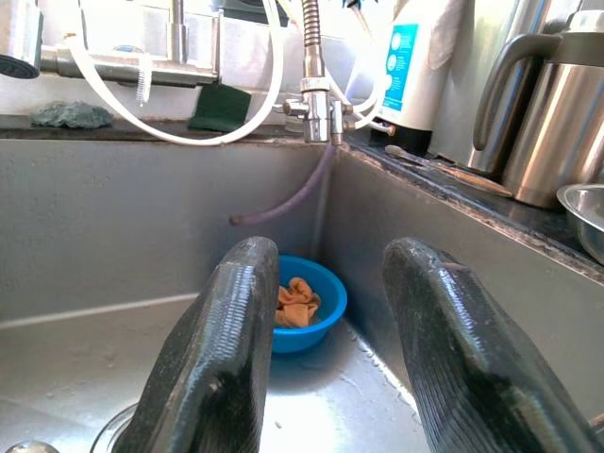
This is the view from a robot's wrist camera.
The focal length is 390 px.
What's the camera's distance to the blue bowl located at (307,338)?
43.7 cm
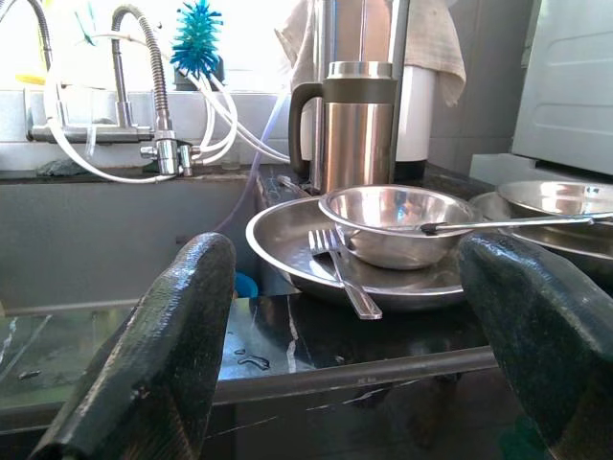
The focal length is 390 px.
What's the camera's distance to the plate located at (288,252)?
30.6 cm
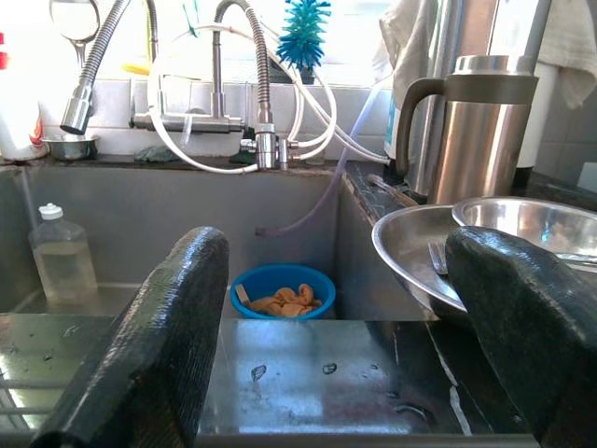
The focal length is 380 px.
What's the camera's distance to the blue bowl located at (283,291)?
62.2 cm
